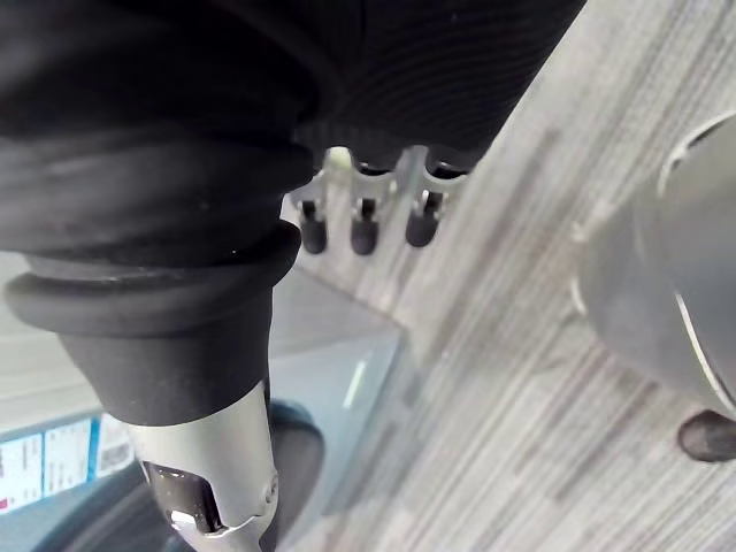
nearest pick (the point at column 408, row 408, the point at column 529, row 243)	The point at column 529, row 243.
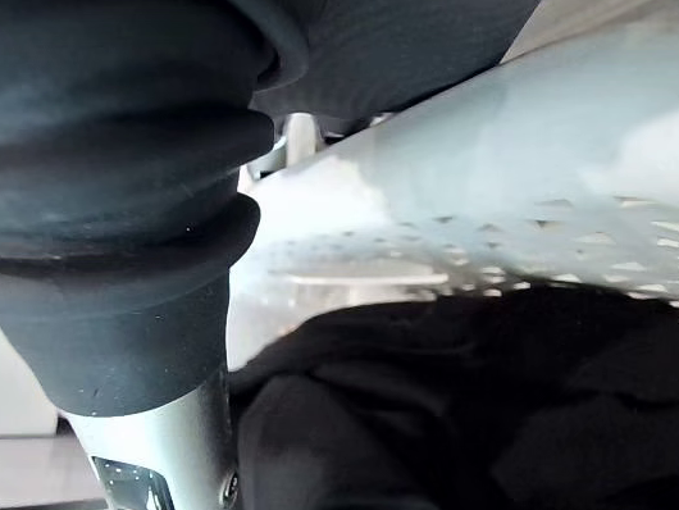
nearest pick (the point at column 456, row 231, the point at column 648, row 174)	The point at column 648, row 174.
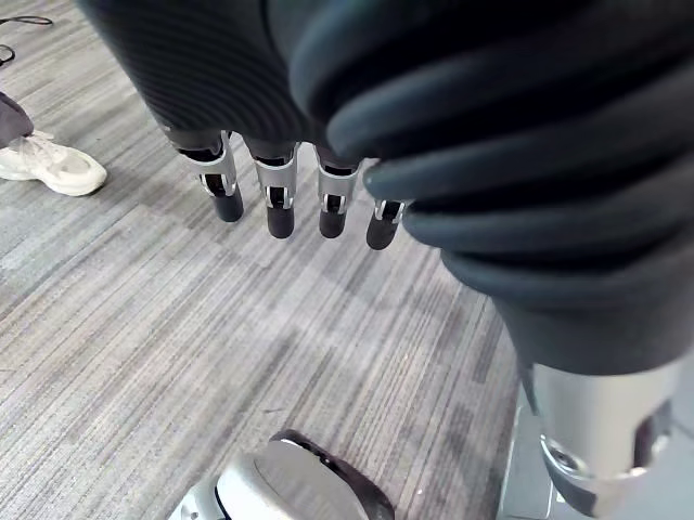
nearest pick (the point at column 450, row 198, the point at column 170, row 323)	The point at column 450, row 198.
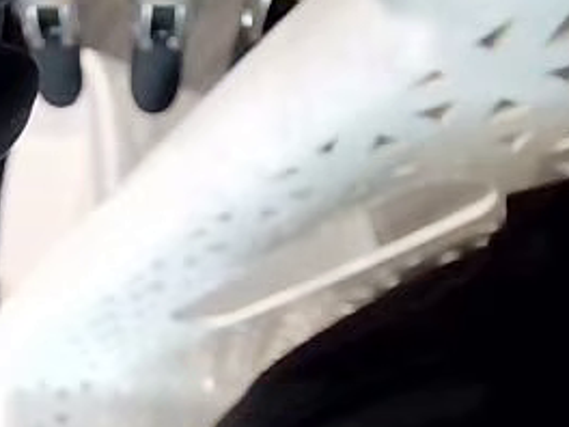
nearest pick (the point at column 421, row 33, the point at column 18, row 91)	The point at column 18, row 91.
